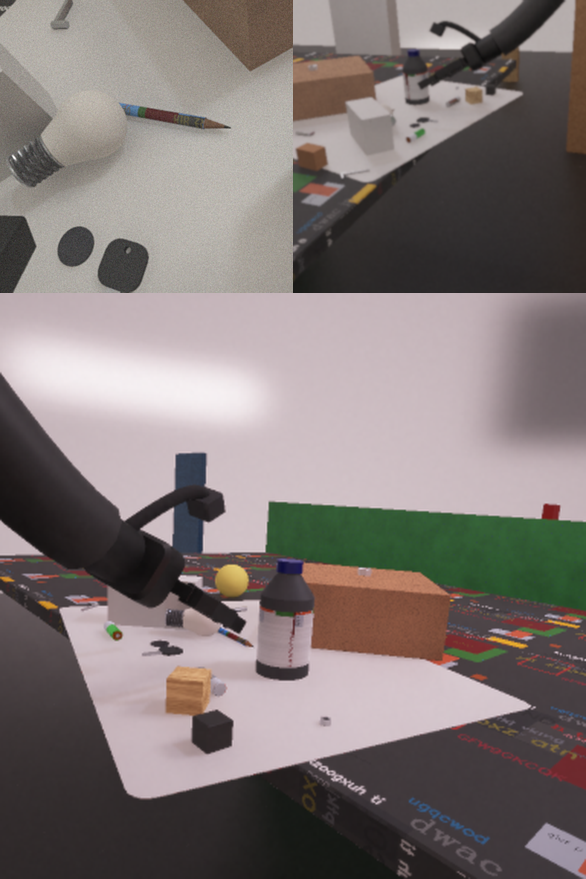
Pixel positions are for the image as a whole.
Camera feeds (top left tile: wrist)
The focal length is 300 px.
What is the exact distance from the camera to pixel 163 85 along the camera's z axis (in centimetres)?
23.3

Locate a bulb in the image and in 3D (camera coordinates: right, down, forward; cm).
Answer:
[71,138], at (-4.4, -0.5, 18.6)

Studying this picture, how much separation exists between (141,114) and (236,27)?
0.289 ft

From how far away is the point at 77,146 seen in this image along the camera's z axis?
188 millimetres

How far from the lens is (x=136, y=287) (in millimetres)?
165

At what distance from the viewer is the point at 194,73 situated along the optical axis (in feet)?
0.749

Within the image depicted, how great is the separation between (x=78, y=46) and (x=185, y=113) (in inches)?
5.37

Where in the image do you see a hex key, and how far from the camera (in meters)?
(62, 16), 0.312 meters

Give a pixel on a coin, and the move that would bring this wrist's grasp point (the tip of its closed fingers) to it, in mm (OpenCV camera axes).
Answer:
(76, 246), offset (-55, 30, 84)

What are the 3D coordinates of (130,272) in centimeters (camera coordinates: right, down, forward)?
(-0.9, 7.0, 16.9)

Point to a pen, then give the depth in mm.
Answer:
(171,117), 206 mm

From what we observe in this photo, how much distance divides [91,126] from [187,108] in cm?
7.1

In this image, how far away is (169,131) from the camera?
210 mm

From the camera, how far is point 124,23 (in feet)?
0.935

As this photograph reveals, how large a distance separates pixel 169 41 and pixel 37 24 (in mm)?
155

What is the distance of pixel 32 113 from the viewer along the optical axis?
20.8cm

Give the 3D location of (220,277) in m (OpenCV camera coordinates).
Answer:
(0.039, 0.069, 0.155)

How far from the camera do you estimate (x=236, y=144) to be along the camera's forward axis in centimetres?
18.8
